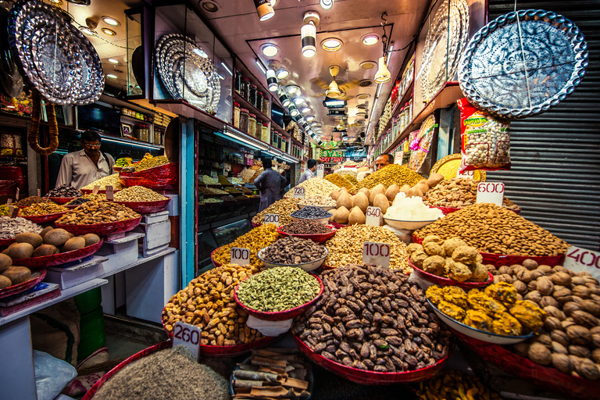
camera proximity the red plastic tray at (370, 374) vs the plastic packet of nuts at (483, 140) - the red plastic tray
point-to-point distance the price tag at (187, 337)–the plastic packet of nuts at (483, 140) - 128.0 cm
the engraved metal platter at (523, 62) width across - 50.3 cm
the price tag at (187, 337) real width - 9.1 cm
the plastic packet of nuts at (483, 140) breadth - 21.6 cm
